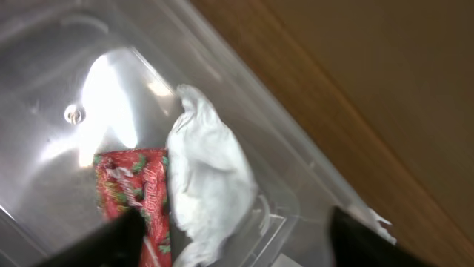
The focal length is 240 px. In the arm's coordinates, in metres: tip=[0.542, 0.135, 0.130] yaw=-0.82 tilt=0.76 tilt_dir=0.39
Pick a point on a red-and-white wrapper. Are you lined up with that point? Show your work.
Red-and-white wrapper: at (132, 194)
Going straight down, the gripper lands at: (192, 205)
Offset right in the picture ≈ -0.047 m
Offset up in the picture ≈ 0.008 m
Picture right, in the arm's axes = (cos(yaw), sin(yaw)) = (cos(-0.82), sin(-0.82)) = (0.682, -0.731)
Picture up, in the arm's axes = (-sin(yaw), cos(yaw)) = (0.731, 0.682)
Move = offset right × picture right + offset up × picture up = -0.047 × (0.682, -0.731) + 0.008 × (0.731, 0.682) = (-0.026, 0.040) m
Goal = tip + move = (0.542, 0.135) + (-0.026, 0.040) = (0.516, 0.175) m
Length of the move = √((-0.026)² + 0.040²) = 0.048 m
Lined up (within 0.02 m)? 0.048 ≥ 0.02, so no
